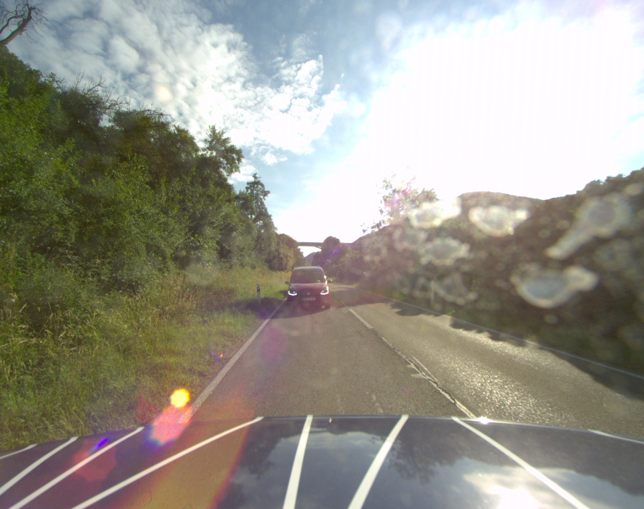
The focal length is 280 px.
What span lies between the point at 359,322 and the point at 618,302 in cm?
673

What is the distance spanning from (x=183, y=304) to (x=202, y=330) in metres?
1.92

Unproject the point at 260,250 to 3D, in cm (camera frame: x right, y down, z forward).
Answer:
(-790, -44, 3523)

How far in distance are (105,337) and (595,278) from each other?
13.2m

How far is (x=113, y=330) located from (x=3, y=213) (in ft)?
11.9

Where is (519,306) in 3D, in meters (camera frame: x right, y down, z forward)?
(7.71, 2.08, 11.33)

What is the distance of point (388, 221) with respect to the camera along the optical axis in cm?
3033

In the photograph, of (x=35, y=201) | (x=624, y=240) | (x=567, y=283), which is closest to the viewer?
(x=35, y=201)

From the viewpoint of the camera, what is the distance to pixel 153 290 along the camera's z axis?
8.08m

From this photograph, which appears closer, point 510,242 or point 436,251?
point 510,242

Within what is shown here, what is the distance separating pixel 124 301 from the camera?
22.4 ft

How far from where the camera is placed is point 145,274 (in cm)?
816

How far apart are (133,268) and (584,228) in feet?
41.2

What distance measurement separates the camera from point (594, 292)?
834 cm

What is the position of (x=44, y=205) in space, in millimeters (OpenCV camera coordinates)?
(-6262, -1087, 6172)

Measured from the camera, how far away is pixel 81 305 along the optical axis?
430 centimetres

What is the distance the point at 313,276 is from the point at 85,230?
904 centimetres

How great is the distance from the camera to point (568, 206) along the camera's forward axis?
30.8 ft

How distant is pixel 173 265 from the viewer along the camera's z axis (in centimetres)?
1278

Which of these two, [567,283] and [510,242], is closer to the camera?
[567,283]

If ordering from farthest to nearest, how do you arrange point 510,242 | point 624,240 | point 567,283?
point 510,242
point 567,283
point 624,240

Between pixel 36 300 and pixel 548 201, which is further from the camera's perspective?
pixel 548 201

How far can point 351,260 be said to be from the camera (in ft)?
154
